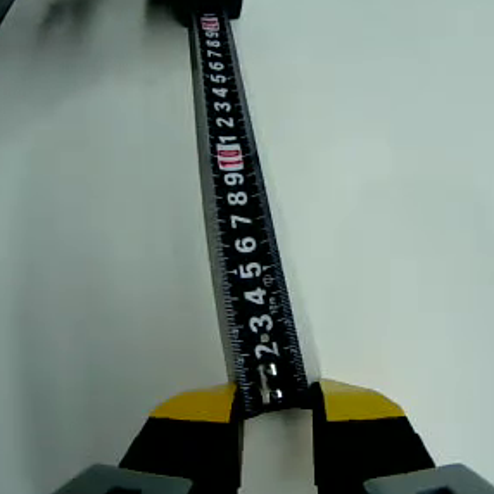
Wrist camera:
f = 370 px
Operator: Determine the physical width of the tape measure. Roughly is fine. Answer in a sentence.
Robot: The tape measure measures 0.02 meters across.
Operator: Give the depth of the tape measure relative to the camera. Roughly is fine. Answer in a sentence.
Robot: The distance from the camera to the tape measure is 0.13 meters.
